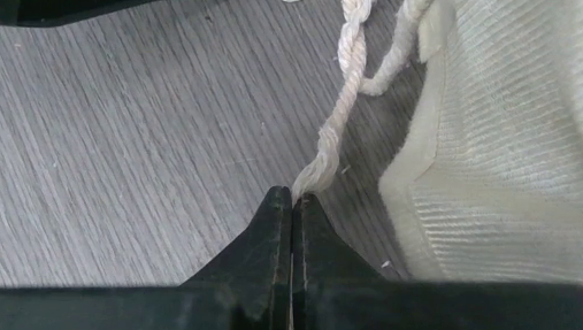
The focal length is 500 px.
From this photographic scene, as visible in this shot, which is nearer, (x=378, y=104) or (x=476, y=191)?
(x=476, y=191)

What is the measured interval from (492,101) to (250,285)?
0.170 feet

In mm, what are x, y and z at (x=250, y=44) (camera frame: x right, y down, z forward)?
(-15, -43, 178)

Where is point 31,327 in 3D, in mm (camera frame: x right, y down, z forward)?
(-17, 11, 34)

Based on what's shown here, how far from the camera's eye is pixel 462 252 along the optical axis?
9.6 cm

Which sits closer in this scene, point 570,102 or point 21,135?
point 570,102

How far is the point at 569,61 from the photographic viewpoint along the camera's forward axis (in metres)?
0.07

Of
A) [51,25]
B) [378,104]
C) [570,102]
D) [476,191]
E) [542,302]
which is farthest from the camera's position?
[378,104]

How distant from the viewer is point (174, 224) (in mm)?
174

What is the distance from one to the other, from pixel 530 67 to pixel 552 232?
0.088 ft

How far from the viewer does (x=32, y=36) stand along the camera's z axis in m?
0.18

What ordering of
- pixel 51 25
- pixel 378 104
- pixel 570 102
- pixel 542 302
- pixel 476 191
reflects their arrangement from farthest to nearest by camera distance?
pixel 378 104
pixel 51 25
pixel 476 191
pixel 570 102
pixel 542 302

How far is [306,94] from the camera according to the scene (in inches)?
6.90

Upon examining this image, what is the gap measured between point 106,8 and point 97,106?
0.05 meters

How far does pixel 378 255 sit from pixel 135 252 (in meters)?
0.08

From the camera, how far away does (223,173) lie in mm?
175

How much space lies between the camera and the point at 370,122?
173 millimetres

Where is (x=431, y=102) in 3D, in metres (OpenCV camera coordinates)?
(0.029, -0.013, 0.102)

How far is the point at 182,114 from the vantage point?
177mm

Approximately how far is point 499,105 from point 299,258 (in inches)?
1.80

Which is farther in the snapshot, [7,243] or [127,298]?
[7,243]

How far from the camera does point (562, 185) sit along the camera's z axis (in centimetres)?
7.7
